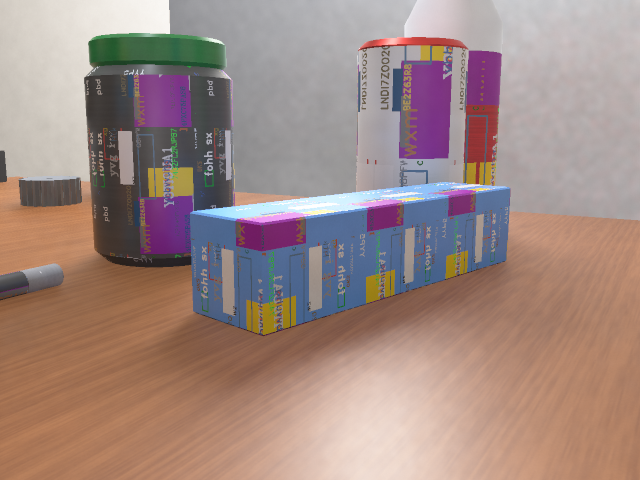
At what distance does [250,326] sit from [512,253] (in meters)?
0.201

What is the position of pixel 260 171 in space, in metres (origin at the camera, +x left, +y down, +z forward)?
(0.098, -0.113, 1.072)

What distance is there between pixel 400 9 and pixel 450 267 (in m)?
0.686

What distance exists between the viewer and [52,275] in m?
0.294

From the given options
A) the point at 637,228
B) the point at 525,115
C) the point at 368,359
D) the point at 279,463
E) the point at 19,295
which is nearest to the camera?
the point at 279,463

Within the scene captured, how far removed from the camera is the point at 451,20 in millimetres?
417

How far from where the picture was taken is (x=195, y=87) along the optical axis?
1.070ft

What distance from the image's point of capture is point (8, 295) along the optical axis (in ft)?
0.906

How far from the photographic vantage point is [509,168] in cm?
87.0

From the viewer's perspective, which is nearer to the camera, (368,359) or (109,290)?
(368,359)

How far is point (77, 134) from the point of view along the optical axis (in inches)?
140.79

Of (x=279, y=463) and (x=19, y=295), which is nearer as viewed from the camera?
(x=279, y=463)

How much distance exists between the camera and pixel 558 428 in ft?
0.536

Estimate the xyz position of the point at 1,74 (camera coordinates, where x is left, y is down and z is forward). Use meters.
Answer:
(1.774, -0.922, 3.615)

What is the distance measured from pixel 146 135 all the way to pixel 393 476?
0.761ft

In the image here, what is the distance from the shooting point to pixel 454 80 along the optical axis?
37.1 centimetres

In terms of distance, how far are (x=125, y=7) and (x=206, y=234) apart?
350.2 cm
